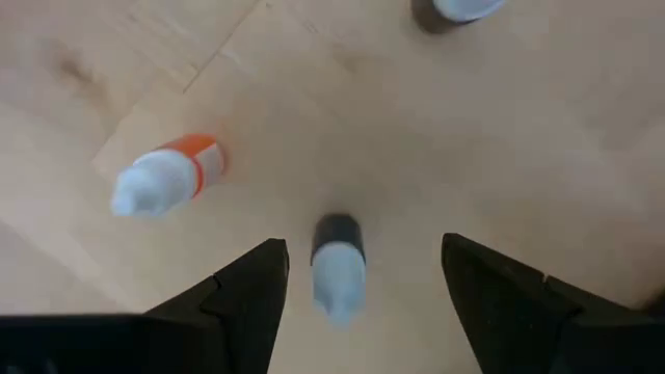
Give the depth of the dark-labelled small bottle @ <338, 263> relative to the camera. 113 mm
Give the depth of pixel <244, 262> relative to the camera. 81 mm
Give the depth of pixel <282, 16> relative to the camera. 114 mm
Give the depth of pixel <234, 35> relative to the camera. 116 mm
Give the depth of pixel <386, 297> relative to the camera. 148 mm
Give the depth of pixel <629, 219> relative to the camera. 137 mm
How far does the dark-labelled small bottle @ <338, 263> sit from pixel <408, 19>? 86 mm
